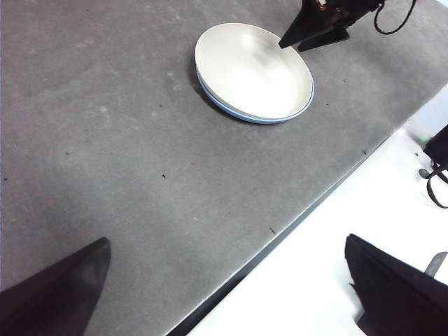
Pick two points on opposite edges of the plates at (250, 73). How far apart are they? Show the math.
True size ≈ 20.4 cm
Edges: (202, 34), (300, 113)
Apparent size = √((300 − 202)² + (113 − 34)²) = 126 px
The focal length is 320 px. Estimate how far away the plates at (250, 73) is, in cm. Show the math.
Distance from the camera = focal length × true size / apparent size = 320 × 20.4 / 126 = 51.8 cm
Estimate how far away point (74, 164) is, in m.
0.40
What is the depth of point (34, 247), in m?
0.34
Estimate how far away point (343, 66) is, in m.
0.62
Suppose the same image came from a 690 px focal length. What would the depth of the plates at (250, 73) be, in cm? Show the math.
Distance from the camera = focal length × true size / apparent size = 690 × 20.4 / 126 = 111.7 cm
